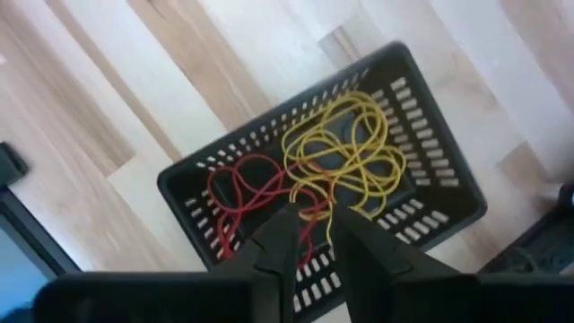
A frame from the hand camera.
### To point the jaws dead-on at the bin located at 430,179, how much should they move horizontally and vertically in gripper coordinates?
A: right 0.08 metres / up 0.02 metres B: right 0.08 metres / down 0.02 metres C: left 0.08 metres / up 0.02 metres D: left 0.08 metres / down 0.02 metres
B

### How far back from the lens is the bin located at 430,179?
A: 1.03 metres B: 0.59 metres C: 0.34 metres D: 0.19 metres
D

